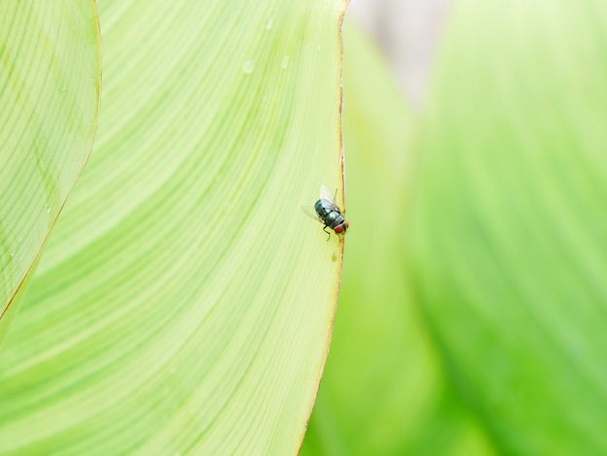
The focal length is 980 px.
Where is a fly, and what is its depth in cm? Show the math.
Location: (329, 212)
Edges: (320, 186), (340, 234)
Apparent size = √((340 - 320)² + (234 - 186)²) = 52 px
Real size ≈ 1.1 cm
Depth = focal length · real size / apparent size = 980 · 1.1 / 52 = 20.7 cm
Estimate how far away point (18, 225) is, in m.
0.166
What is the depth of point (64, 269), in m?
0.197
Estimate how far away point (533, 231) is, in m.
0.265
